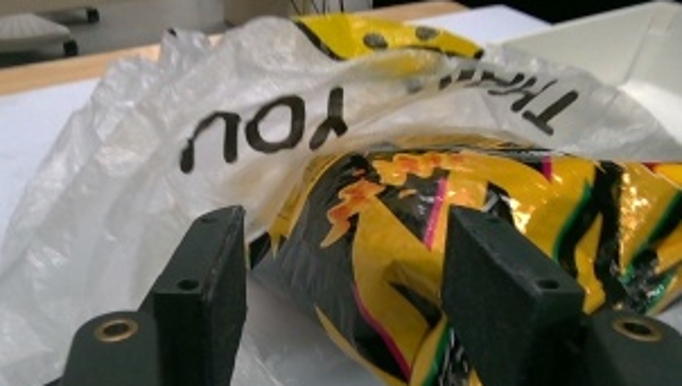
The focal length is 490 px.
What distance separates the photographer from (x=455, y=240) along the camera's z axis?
0.099 m

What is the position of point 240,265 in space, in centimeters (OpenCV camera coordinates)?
(-2.0, 1.5, 9.7)

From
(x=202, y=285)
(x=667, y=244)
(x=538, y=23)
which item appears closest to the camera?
(x=202, y=285)

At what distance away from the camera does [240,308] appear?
9.6 centimetres

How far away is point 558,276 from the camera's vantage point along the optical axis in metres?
0.077

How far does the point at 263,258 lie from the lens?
0.197m

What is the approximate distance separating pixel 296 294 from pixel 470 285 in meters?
0.099

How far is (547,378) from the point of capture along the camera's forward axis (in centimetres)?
7.4

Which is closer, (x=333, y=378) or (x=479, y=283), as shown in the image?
(x=479, y=283)

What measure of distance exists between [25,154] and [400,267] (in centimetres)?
30.9

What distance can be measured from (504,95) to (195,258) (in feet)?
0.605

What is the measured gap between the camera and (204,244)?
8.5 centimetres

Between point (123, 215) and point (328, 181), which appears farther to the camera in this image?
point (123, 215)

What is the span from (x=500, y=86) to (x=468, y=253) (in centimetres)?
15.3

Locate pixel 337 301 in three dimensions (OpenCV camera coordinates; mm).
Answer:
(-1, 35, 157)

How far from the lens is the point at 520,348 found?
0.075 meters

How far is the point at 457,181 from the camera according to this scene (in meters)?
0.156

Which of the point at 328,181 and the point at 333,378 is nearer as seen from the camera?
the point at 328,181

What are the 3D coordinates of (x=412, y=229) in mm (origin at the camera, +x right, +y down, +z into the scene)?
(19, 10, 138)

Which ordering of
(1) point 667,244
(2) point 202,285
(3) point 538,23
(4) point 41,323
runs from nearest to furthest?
(2) point 202,285
(1) point 667,244
(4) point 41,323
(3) point 538,23

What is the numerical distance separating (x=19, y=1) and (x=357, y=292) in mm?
1480

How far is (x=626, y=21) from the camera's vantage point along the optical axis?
0.507 metres

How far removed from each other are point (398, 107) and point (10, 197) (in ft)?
0.807
